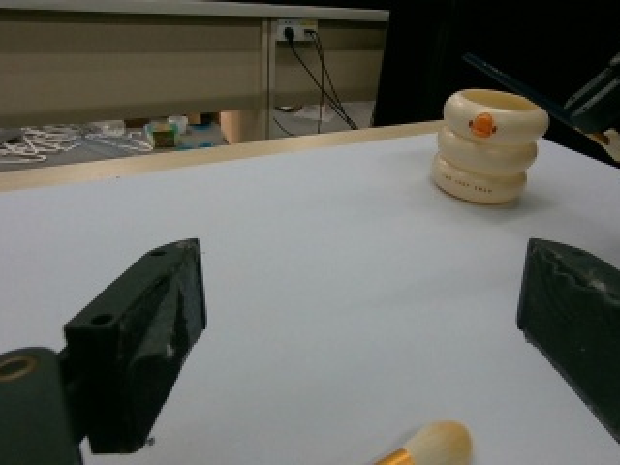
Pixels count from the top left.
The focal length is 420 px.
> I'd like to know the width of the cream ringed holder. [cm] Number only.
10.1
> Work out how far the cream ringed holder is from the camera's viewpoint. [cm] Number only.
41.2
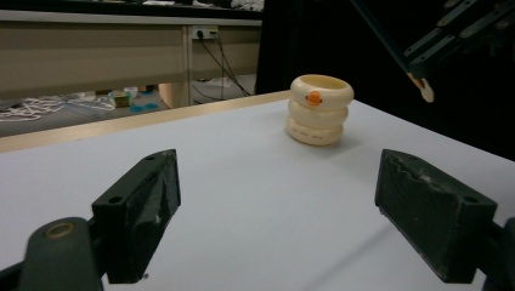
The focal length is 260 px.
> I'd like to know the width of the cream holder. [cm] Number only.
9.8
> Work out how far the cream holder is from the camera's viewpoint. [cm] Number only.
41.7
